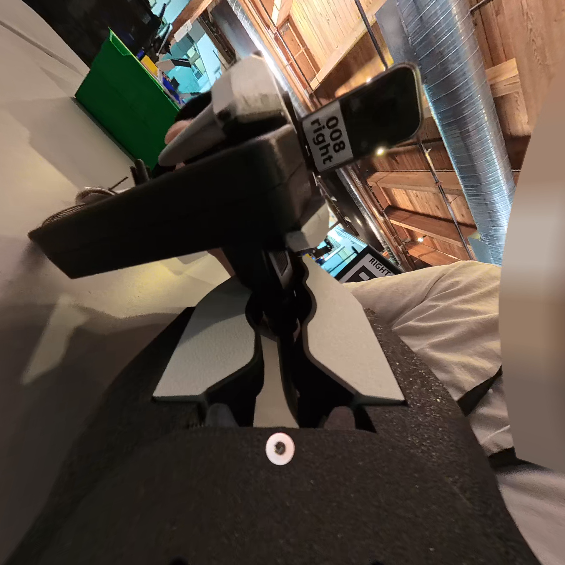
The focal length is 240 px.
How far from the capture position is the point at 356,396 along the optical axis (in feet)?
0.208

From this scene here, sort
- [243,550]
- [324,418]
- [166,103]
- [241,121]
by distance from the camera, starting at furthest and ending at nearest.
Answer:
[166,103] → [324,418] → [241,121] → [243,550]

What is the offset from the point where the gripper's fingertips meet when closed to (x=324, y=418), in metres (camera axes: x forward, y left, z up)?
(0.025, -0.031, -0.105)

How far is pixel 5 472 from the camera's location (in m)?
0.074

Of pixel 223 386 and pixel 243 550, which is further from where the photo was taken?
pixel 223 386

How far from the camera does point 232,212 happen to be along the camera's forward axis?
6.8cm

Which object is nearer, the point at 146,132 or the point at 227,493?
the point at 227,493

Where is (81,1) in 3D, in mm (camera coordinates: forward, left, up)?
(1023, 868, 1211)

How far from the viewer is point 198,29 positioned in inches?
193.59

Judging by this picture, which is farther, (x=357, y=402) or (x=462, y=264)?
(x=462, y=264)

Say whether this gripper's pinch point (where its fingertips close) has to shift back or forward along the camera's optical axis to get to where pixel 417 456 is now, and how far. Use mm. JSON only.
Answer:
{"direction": "back", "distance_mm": 92}

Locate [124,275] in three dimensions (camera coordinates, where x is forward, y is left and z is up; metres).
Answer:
(0.178, 0.119, 0.005)

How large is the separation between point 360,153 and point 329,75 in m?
5.804

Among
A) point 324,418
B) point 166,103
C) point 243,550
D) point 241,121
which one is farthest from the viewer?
point 166,103

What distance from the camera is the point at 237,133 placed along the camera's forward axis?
65 millimetres

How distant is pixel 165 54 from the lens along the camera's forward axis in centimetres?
410.4

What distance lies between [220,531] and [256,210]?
6.7cm

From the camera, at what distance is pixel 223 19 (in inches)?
187.53

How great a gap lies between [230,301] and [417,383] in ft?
0.228

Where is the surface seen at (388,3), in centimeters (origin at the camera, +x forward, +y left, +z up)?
(197.0, -88.1, 231.7)

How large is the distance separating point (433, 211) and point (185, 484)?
5.665 metres

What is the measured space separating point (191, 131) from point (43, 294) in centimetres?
11.2

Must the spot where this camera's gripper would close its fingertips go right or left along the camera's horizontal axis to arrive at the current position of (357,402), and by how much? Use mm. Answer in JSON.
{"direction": "right", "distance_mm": 21}

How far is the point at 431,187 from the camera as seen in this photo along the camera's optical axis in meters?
3.827

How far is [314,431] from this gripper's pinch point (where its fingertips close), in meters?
0.101

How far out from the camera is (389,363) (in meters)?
0.072

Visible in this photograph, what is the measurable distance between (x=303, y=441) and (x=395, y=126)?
0.193 meters
